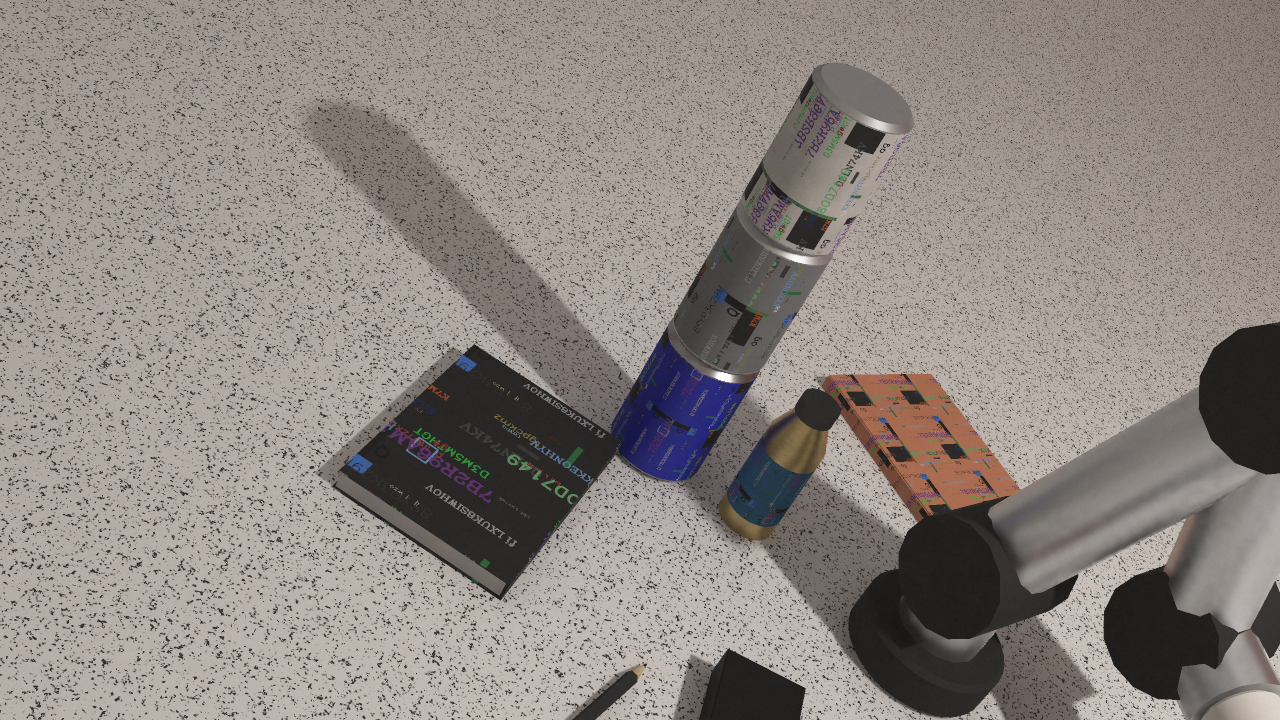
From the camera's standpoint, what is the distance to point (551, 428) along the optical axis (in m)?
1.162

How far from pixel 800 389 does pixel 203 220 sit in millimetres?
507

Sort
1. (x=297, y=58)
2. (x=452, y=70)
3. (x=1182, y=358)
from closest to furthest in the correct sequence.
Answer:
(x=297, y=58), (x=452, y=70), (x=1182, y=358)

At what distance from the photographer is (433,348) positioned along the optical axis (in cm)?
120.0

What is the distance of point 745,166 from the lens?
64.43 inches

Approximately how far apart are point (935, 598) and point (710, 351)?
0.227 metres

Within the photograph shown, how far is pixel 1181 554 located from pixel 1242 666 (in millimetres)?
82

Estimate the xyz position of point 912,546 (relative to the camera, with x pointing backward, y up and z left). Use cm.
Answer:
(-110.3, -12.7, -18.6)

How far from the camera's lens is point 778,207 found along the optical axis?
3.465ft

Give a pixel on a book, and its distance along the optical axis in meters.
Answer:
(920, 441), 1.364 meters

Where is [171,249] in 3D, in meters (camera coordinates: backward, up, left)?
(-1.157, 0.079, 0.335)

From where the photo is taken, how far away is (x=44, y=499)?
94.0 centimetres

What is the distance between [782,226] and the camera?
3.477ft

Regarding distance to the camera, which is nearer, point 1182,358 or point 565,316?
point 565,316

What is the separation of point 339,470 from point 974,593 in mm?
423

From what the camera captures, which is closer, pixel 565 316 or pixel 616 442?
pixel 616 442

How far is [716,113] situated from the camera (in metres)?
1.699

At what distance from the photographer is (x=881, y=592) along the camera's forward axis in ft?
3.778
